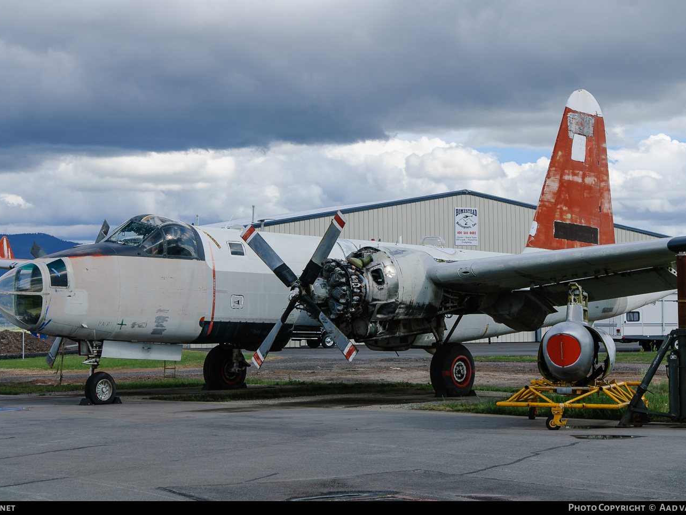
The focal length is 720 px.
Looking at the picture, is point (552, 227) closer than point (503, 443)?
No

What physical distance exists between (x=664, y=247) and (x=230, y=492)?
965 centimetres

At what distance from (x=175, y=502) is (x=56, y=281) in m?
9.51

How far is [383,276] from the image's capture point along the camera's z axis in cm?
1539

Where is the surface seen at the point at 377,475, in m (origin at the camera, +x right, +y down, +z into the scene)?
(0.34, 2.15, 7.16)

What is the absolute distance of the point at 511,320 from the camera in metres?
18.3

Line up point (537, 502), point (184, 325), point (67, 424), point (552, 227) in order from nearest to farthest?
1. point (537, 502)
2. point (67, 424)
3. point (184, 325)
4. point (552, 227)

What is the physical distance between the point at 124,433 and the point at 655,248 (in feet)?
31.4

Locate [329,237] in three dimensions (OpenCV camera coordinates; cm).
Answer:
(-30, -43, 1570)

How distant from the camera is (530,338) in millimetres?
57266

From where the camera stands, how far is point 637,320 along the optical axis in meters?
40.4

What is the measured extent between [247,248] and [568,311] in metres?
7.92

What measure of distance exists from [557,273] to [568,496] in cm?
941

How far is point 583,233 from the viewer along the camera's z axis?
20.5 m

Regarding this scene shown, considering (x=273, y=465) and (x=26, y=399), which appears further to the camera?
(x=26, y=399)

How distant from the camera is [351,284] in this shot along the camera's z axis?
1511cm

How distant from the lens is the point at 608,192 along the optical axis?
20.9m

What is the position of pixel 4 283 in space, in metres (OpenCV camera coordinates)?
(-6.79, 0.52, 14.50)

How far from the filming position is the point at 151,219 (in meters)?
16.1

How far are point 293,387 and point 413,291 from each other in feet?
20.0

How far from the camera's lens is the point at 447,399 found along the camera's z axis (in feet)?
55.5

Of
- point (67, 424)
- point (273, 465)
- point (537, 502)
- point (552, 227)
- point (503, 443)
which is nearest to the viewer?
point (537, 502)
